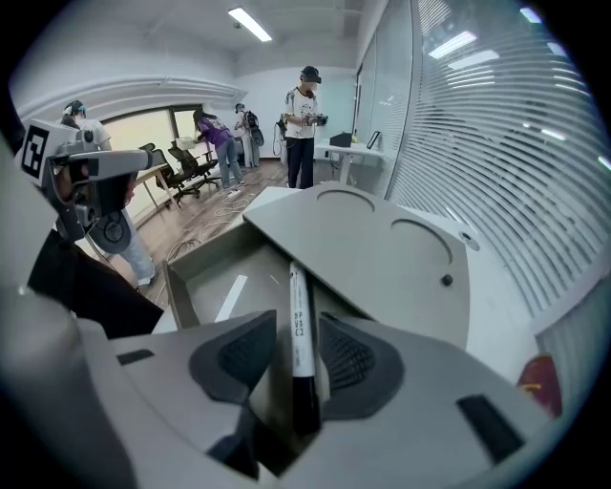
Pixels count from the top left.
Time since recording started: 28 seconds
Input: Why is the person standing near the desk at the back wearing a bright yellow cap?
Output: The cap on the person near the desk is actually dark, not bright yellow.
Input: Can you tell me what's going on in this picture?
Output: A gripper holds a marker over a shallow grey box with a panel partly across it, while several people stand around an office-like room with chairs, desks and a wall of blinds.
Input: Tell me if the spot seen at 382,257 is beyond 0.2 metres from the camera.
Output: no
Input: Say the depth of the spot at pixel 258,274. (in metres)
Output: around 0.152 metres
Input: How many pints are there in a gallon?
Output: There are 8 pints in a gallon.
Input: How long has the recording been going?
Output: 28 seconds
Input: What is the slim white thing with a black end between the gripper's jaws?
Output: It looks like a marker pen.
